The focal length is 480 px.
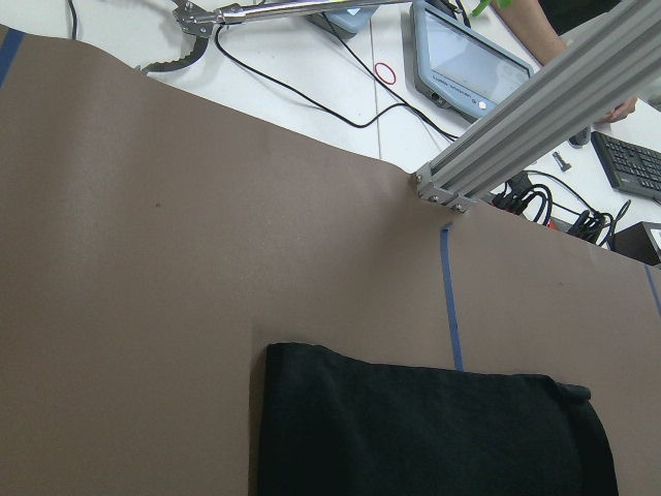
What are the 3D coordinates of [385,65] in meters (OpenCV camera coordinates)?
(0.087, -0.295, 0.766)

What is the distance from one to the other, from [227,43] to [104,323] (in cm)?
43.5

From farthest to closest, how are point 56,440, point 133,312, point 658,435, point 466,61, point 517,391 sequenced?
1. point 466,61
2. point 658,435
3. point 517,391
4. point 133,312
5. point 56,440

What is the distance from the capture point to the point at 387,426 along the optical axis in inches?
14.48

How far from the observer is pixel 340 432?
332mm

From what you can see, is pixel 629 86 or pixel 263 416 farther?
pixel 629 86

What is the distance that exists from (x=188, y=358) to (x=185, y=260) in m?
0.069

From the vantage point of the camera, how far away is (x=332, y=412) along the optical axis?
1.091 ft

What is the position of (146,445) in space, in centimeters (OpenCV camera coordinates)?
(-10.8, 11.5, 28.2)

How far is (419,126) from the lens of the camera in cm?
74.3

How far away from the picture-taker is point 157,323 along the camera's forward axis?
31.4 cm

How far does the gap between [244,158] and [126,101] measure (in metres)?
0.099

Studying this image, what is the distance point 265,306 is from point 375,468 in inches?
5.59

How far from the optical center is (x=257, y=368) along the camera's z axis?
13.34 inches

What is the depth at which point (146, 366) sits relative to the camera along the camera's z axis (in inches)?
11.82

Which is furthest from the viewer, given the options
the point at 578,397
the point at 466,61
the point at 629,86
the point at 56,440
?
the point at 466,61

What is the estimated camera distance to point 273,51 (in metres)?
0.645

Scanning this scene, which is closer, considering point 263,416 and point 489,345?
point 263,416

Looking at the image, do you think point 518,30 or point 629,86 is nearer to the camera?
point 629,86

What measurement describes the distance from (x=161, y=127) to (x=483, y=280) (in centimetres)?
34.1

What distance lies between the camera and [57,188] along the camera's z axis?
31.7 cm

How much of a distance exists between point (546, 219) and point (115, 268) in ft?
1.778

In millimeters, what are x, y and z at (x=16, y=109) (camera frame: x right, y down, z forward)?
(-214, -97, 326)
